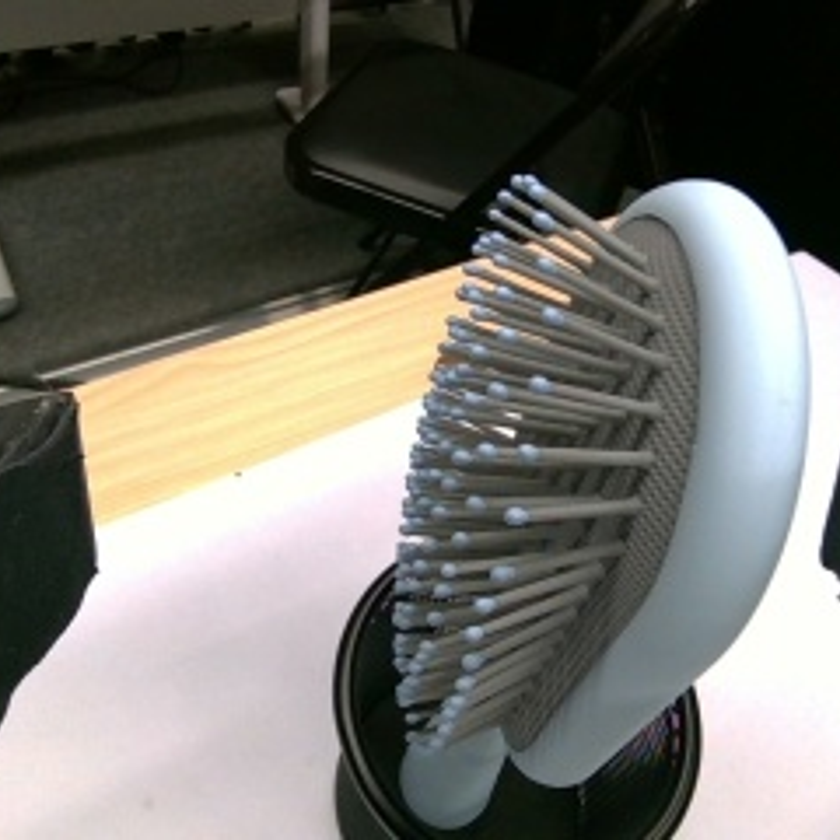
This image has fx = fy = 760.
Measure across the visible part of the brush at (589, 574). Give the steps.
Real size ≈ 9.8 cm
Edges: (560, 784), (644, 195)
Size in pixels = √((644 − 560)² + (784 − 195)²) = 595 px
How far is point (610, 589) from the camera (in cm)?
9.8
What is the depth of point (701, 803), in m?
0.266
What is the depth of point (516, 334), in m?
0.103
